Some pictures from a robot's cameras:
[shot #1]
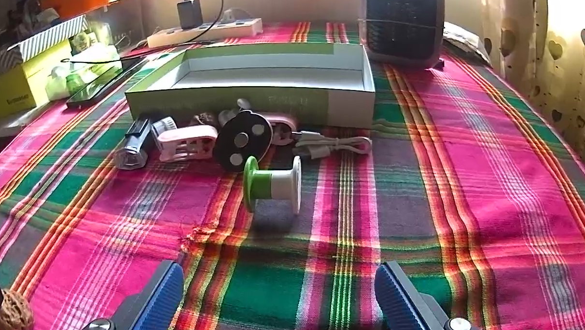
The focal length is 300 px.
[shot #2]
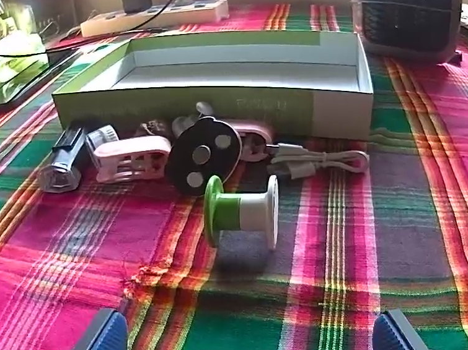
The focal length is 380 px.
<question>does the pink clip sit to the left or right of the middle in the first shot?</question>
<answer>Left.</answer>
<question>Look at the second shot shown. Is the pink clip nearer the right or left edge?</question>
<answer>Left.</answer>
